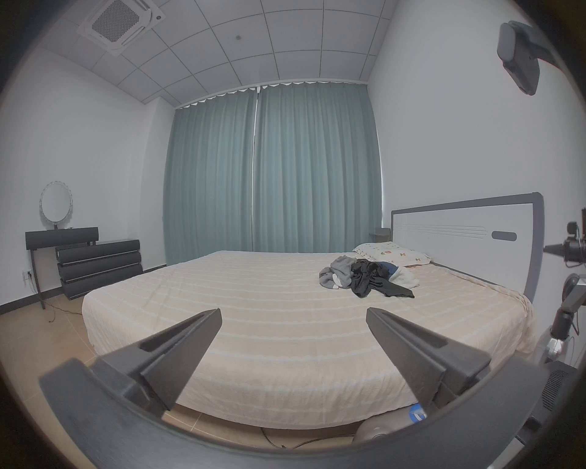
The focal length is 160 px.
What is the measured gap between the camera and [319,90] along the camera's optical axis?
1.832 metres

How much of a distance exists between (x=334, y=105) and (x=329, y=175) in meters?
1.092

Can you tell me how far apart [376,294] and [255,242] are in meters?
1.693

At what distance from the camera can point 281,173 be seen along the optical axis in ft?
6.484

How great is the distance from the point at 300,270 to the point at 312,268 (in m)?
0.101

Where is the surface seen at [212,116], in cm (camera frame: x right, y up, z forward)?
(-128.2, 189.0, 200.3)

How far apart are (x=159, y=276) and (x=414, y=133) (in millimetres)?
2254

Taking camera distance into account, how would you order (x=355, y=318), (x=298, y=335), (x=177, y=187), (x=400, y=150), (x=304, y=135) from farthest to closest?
(x=177, y=187) > (x=304, y=135) > (x=400, y=150) > (x=355, y=318) > (x=298, y=335)

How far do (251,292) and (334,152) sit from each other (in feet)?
6.376

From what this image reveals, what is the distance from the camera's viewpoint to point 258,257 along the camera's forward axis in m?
1.450

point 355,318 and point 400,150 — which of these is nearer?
point 355,318

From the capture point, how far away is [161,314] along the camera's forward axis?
42.2cm

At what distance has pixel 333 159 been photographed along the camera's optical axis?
6.249 feet

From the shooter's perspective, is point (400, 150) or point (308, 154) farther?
point (308, 154)

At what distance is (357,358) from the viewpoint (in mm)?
300

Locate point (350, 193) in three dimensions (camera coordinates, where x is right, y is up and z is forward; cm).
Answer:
(74.9, 52.3, 192.5)

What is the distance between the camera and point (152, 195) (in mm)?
1959

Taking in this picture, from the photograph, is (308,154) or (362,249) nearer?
(362,249)

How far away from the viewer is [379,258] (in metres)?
1.056

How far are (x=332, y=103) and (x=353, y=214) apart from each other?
5.396 ft

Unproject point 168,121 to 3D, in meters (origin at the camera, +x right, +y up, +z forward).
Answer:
(-2.194, 1.993, 1.973)

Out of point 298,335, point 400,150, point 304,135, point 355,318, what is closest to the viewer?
point 298,335

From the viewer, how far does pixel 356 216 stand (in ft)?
6.381
